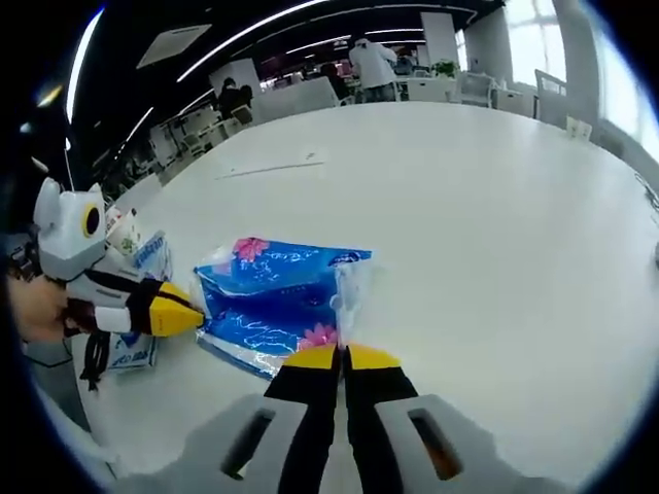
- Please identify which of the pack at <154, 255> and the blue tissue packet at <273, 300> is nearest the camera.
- The closer one is the blue tissue packet.
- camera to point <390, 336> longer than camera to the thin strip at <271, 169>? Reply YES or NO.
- NO
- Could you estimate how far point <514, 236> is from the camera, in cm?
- It's 15.1cm away.
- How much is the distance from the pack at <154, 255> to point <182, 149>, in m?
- About 5.595m.
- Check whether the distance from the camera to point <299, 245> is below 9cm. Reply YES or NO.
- NO
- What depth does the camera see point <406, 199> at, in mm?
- I'd estimate 214mm.
